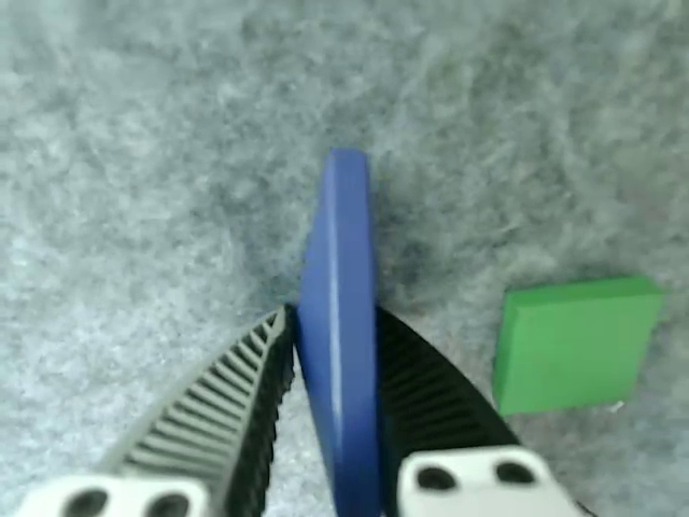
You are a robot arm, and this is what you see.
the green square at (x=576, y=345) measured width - 3.6cm
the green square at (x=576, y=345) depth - 11.9cm
